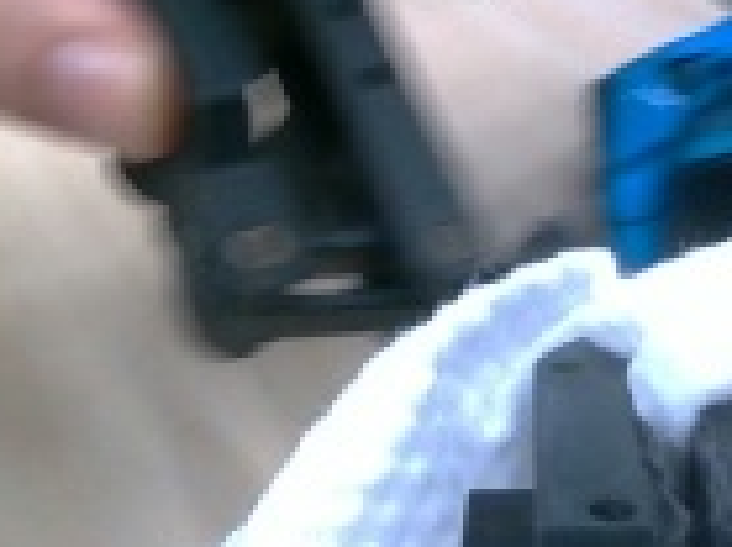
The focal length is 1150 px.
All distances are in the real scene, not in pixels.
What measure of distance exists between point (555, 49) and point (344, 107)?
0.468 ft

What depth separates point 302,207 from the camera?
5.45 inches

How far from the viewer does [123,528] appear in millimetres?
220

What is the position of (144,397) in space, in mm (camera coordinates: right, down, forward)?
(-44, 26, 241)

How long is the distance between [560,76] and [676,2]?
0.111ft

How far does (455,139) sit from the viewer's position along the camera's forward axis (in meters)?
0.262

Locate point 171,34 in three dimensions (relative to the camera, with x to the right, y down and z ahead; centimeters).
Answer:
(-2.1, -2.7, 13.8)

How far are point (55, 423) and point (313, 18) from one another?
0.131m

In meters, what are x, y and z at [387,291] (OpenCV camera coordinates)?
(0.003, 0.002, 0.137)

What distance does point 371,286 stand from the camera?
0.449ft

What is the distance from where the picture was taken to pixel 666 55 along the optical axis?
0.743 feet

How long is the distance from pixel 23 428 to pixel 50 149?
95mm

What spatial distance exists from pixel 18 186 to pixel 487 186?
129 millimetres

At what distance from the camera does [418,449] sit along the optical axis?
91 mm

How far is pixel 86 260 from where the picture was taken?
28.0 cm

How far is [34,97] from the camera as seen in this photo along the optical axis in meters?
0.138

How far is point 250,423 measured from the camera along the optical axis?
226 millimetres

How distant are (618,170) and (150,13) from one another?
3.64 inches
